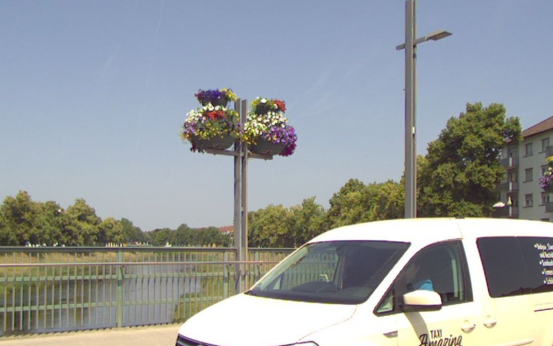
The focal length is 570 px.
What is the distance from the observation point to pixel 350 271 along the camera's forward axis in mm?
5361

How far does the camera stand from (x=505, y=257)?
556cm

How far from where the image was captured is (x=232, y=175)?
10.8 meters

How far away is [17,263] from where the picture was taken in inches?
318

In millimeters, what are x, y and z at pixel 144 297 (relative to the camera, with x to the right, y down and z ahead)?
(-2247, 2006, 9326)

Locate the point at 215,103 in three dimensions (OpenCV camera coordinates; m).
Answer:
(-1.13, -1.18, 10.32)

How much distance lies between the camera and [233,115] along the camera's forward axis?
10631 mm

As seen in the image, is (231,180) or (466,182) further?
(466,182)

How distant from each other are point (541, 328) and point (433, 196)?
61075 millimetres

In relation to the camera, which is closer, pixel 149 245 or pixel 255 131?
pixel 149 245

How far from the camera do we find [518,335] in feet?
17.8

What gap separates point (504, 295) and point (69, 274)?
6205mm

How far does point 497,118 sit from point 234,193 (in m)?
59.8

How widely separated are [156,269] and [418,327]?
5.82 metres

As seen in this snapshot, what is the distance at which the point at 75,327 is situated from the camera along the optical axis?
8.50 meters

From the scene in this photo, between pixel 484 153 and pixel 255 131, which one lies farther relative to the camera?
pixel 484 153

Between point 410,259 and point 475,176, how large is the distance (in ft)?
198

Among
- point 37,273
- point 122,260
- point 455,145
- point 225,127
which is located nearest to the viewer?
point 37,273

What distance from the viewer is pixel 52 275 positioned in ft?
27.6

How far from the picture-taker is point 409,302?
4.63 m

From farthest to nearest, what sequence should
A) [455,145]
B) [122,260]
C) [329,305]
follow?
[455,145], [122,260], [329,305]

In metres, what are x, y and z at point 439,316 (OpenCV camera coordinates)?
(1.32, 1.13, 4.73)

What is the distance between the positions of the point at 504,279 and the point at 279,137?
5986 millimetres
